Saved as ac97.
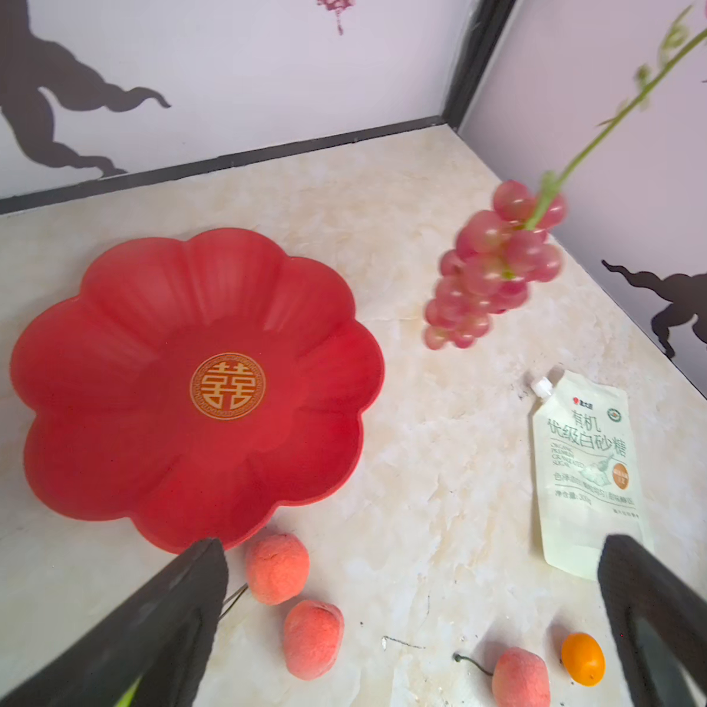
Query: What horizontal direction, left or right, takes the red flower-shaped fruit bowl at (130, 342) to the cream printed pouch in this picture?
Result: right
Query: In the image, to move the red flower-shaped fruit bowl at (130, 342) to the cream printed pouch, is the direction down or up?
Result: down
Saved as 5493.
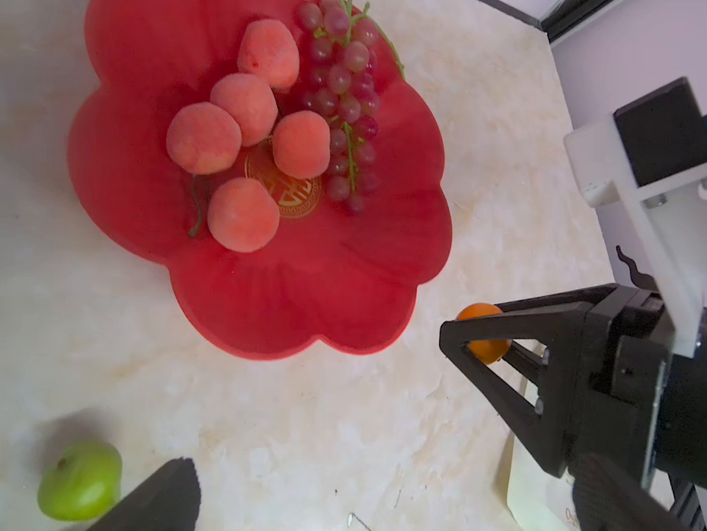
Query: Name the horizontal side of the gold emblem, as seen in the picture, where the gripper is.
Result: right
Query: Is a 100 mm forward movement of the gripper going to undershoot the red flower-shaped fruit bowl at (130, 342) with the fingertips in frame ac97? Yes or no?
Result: yes
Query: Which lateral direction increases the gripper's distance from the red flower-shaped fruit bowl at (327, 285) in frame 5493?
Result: right
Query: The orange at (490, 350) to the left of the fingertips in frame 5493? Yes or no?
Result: no
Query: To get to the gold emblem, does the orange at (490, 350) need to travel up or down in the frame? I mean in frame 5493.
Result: up
